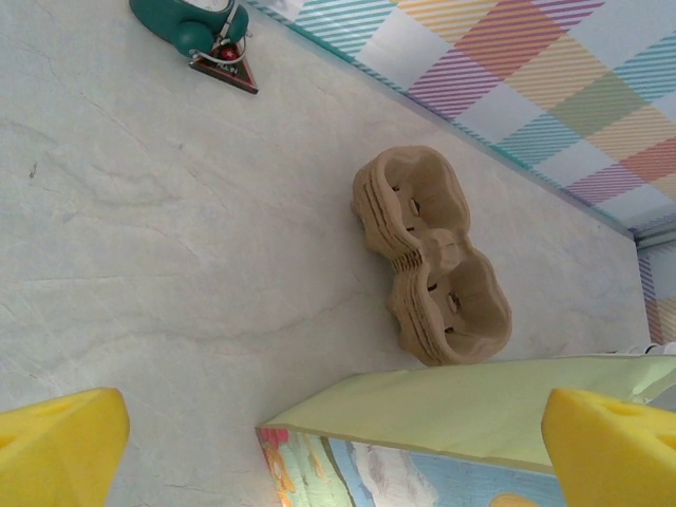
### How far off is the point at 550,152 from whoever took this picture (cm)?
64.4 centimeters

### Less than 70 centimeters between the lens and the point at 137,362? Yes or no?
yes

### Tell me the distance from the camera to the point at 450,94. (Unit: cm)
56.7 centimeters

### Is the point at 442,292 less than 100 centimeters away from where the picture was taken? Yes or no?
yes

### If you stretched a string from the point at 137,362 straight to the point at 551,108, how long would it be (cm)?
58.8 centimeters

